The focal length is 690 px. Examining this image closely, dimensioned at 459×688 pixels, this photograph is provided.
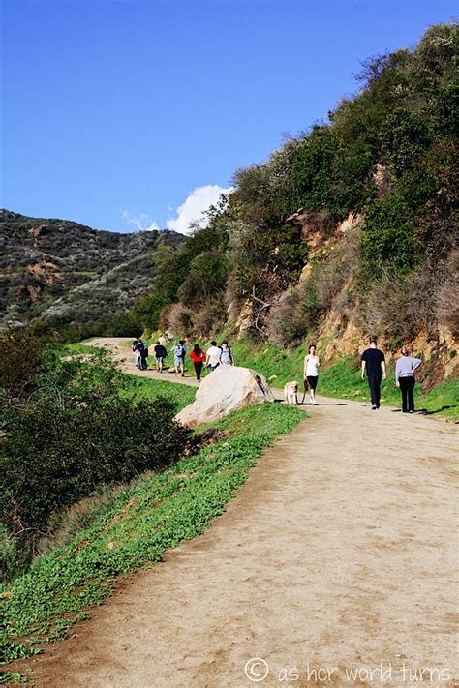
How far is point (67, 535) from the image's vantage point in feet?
40.2

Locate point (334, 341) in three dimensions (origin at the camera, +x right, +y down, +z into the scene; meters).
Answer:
(4.17, -0.12, 27.42)

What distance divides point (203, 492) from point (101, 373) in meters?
19.2

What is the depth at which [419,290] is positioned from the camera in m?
22.7

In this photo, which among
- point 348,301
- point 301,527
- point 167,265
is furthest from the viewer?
point 167,265

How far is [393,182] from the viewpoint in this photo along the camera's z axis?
2766cm

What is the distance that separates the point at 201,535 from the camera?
7859 millimetres

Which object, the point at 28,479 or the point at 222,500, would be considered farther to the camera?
the point at 28,479

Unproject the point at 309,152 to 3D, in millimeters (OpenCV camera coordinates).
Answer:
(4110, -9864, 35531)

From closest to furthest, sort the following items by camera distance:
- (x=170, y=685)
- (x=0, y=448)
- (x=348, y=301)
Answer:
(x=170, y=685)
(x=0, y=448)
(x=348, y=301)

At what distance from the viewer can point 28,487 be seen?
14258mm

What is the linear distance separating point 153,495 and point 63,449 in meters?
4.63

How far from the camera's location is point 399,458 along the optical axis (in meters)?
11.8

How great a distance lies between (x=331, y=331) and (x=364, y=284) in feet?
9.75

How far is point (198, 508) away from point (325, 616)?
3580mm

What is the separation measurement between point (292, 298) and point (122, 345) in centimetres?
2657

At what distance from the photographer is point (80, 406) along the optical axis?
19.6 m

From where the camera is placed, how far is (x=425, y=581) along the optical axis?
634cm

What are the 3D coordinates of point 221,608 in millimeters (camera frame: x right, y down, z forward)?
(-68, 2179, 5691)

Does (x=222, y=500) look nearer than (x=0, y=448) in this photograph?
Yes

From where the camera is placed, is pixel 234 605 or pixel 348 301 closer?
pixel 234 605

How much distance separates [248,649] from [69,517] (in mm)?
8768

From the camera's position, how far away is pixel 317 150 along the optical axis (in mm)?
35219
